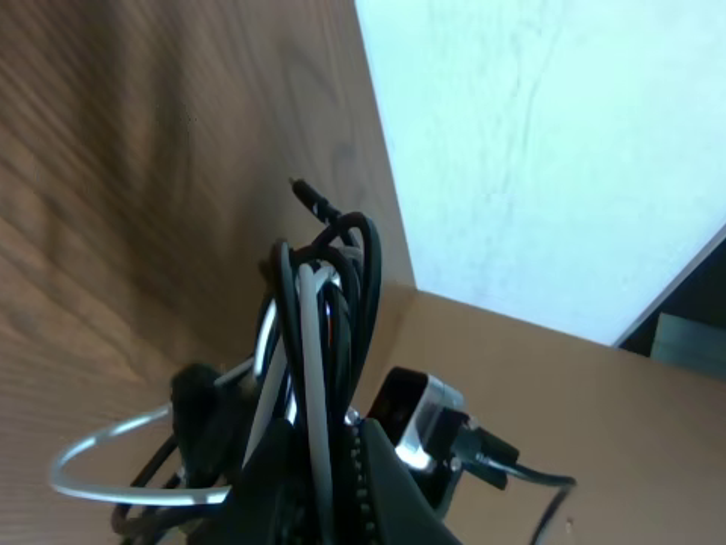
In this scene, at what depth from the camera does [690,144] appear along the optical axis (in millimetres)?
435

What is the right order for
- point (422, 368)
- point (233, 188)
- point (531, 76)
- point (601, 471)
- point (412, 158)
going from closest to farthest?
point (233, 188)
point (531, 76)
point (412, 158)
point (601, 471)
point (422, 368)

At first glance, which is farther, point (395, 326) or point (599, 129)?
point (395, 326)

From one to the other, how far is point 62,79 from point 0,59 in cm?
2.6

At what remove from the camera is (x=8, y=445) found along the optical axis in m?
0.229

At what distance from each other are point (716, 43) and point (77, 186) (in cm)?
41.2

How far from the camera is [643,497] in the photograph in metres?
0.781

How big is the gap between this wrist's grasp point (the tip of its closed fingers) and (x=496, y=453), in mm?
161

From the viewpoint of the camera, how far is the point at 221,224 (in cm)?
33.8

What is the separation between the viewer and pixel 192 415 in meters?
0.168

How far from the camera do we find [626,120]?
17.16 inches

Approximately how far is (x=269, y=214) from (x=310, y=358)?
0.321 metres

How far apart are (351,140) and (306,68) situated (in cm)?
12.6

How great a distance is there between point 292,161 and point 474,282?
53.5cm

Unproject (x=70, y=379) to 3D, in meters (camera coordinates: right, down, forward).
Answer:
(-0.158, 0.058, 0.253)

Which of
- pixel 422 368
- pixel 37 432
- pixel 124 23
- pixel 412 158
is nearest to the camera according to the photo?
pixel 124 23

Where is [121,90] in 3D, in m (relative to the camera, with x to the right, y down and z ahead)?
(-0.118, -0.089, 0.231)

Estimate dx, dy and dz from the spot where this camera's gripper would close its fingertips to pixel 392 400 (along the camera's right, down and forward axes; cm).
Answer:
(2.2, 2.8, 14.6)

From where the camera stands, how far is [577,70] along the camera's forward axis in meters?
0.406

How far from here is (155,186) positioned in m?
0.270

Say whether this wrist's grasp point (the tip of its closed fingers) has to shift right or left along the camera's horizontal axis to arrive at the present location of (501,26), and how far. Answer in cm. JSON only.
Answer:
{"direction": "right", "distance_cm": 11.6}

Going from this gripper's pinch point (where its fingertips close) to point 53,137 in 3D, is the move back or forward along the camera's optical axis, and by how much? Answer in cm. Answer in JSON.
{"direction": "forward", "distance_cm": 11.0}

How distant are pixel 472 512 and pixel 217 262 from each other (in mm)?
680

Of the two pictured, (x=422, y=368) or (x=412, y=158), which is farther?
(x=422, y=368)

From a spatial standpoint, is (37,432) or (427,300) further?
(427,300)

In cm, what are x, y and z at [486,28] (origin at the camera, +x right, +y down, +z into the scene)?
(9.8, -19.6, 39.9)

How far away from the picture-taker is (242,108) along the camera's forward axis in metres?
0.322
